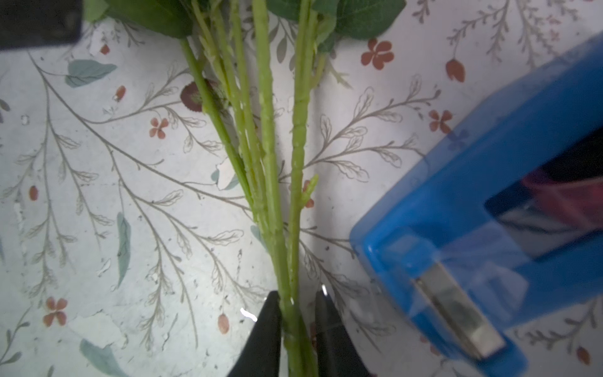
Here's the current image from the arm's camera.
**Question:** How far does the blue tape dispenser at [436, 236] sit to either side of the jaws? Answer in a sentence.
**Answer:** The arm's lateral step to align the jaws with the blue tape dispenser at [436, 236] is 0.047 m right.

